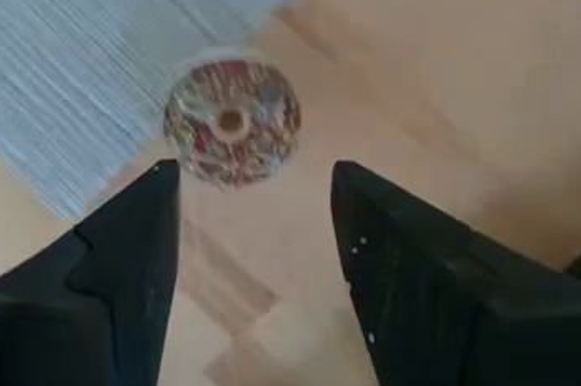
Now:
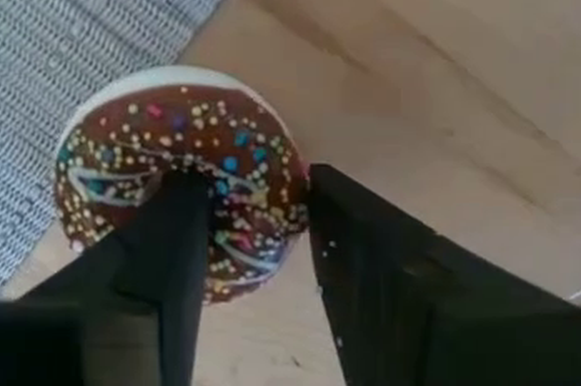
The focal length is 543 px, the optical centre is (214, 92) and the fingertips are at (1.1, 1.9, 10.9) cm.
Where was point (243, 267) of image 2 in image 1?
[264, 162]
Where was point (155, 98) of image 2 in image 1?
[231, 64]
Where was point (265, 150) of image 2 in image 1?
[285, 99]
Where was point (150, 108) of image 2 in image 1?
[228, 69]
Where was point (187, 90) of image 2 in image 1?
[248, 62]
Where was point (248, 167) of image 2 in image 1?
[276, 106]
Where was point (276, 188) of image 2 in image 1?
[288, 119]
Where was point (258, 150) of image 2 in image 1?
[282, 99]
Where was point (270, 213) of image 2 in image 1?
[283, 132]
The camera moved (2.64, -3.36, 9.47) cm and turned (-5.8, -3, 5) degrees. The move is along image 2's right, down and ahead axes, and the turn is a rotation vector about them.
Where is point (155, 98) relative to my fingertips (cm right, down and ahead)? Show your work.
Match in image 1: (231, 64)
Lens distortion: small
With the camera's turn undone = (231, 64) rotated by (5.8, 3, -5) degrees = (255, 6)
Shift in x = 255 - 155 = 100 px
Pixels from centre = 255 - 214 = 41 px
Depth = (focal length * move right - pixels from centre * move ahead) / shift = (543 * 2.64 - 41 * 9.47) / 100 = (1433.52 - 388.27) / 100 = 1045.25 / 100 = 10.5 cm
Right of the camera = (x - centre x) * depth / focal length = (155 - 214) * 10.5 / 543 = -1.1 cm
Down from the camera = (y - centre y) * depth / focal length = (98 - 92) * 10.5 / 543 = 0.1 cm
From the fingertips = (right, down, depth) - fingertips = (-1.1, 0.1, 10.5) - (1.1, 1.9, 10.9) = (-2.2, -1.8, -0.4) cm
Would the fingertips close on that exact spot? maybe
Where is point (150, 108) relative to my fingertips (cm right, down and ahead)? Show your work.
Match in image 1: (228, 69)
Lens distortion: small
With the camera's turn undone = (228, 69) rotated by (5.8, 3, -5) degrees = (252, 11)
Shift in x = 252 - 150 = 102 px
Pixels from centre = 252 - 214 = 38 px
Depth = (focal length * move right - pixels from centre * move ahead) / shift = (543 * 2.64 - 38 * 9.47) / 102 = (1433.52 - 359.86) / 102 = 1073.66 / 102 = 10.5 cm
Right of the camera = (x - centre x) * depth / focal length = (150 - 214) * 10.5 / 543 = -1.2 cm
Down from the camera = (y - centre y) * depth / focal length = (108 - 92) * 10.5 / 543 = 0.3 cm
From the fingertips = (right, down, depth) - fingertips = (-1.2, 0.3, 10.5) - (1.1, 1.9, 10.9) = (-2.3, -1.6, -0.4) cm
Would the fingertips close on that exact spot? maybe
